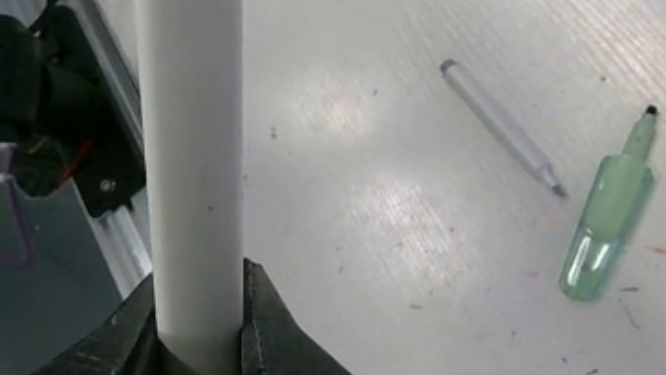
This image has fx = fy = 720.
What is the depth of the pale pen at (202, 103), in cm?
9.3
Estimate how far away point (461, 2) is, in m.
0.470
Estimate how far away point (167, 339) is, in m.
0.109
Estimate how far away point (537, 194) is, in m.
0.435
